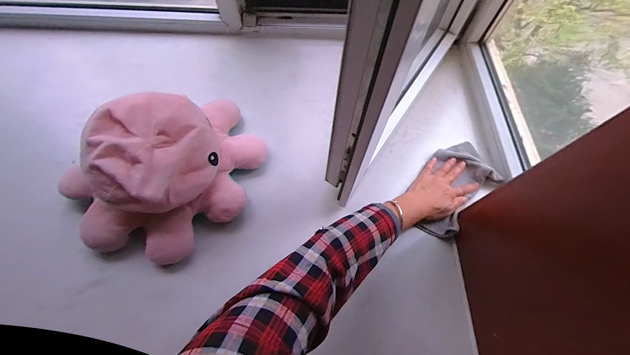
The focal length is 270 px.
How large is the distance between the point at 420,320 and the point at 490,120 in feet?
1.457

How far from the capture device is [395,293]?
458 mm

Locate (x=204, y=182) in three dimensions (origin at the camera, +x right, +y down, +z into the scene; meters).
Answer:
(-0.191, 0.009, 0.472)

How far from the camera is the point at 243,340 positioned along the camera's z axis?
0.727ft

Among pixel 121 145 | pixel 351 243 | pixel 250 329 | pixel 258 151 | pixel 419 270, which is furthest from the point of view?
pixel 258 151

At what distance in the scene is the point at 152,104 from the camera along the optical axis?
44.6 centimetres

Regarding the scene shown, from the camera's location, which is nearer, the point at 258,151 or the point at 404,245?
the point at 404,245

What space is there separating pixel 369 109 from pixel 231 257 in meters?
0.381

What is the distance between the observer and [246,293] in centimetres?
27.4

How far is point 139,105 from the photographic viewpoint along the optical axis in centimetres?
44.2

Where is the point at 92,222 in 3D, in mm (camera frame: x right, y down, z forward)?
(-392, 79, 482)

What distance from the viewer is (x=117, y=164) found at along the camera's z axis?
1.359 feet

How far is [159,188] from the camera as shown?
415 mm

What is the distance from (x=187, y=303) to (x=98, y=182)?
24.4cm

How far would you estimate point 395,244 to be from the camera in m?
0.471

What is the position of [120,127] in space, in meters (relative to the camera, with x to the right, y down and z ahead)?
(-0.311, -0.081, 0.437)

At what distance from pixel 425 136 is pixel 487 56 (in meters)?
0.263

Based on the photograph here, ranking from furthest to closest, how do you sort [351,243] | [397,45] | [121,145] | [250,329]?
[121,145] > [351,243] > [250,329] > [397,45]

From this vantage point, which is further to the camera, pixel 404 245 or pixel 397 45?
pixel 404 245

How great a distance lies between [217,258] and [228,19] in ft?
1.965

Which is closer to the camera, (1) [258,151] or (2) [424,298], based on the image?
(2) [424,298]

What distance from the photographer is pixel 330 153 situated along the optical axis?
43.1 cm

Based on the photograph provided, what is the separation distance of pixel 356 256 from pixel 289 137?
0.317 meters
